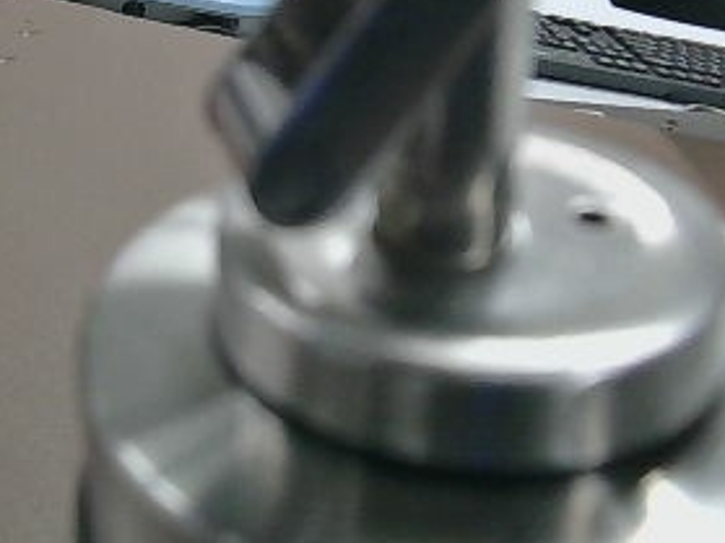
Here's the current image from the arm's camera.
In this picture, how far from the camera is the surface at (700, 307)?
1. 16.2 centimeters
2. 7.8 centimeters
1.
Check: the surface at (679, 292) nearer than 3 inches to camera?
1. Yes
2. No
2.
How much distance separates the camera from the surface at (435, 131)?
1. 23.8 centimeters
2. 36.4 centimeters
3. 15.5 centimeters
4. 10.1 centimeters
3.
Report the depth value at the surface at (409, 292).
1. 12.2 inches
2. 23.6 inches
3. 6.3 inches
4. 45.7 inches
3.
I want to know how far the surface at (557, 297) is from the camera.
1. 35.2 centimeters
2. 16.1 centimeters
2.
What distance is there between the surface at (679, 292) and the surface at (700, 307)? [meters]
0.003 meters
